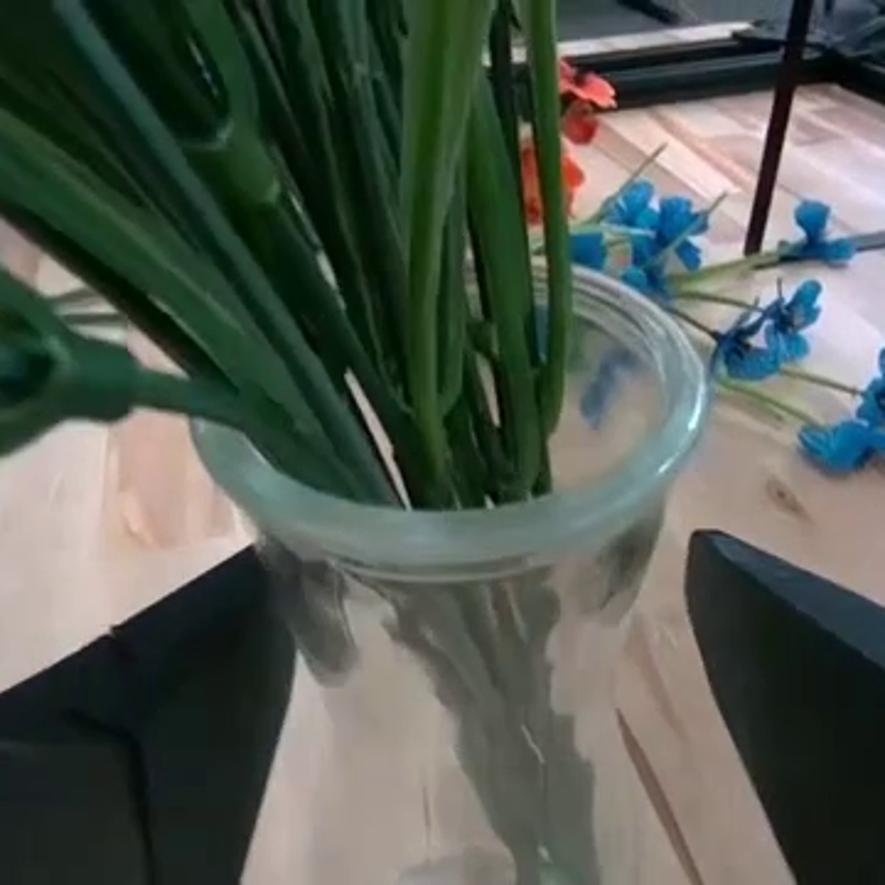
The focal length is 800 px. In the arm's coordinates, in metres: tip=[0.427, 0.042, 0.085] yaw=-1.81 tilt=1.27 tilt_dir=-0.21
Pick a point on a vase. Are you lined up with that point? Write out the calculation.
Vase: pixel (487, 692)
Going straight down, the gripper lands at: (514, 571)
Offset right in the image: about -0.005 m
Offset up in the image: about -0.004 m
Image right, in the arm's axes = (cos(yaw), sin(yaw)) = (cos(-1.81), sin(-1.81)) = (-0.237, -0.972)
Image up, in the arm's axes = (-sin(yaw), cos(yaw)) = (0.972, -0.237)
Move = offset right * image right + offset up * image up = -0.005 * (-0.237, -0.972) + (-0.004) * (0.972, -0.237) = (-0.003, 0.006) m
Goal = tip + move = (0.427, 0.042) + (-0.003, 0.006) = (0.424, 0.048) m
Length of the move = sqrt((-0.003)^2 + 0.006^2) = 0.007 m
Lined up (within 0.02 m)? 0.007 < 0.02, so yes
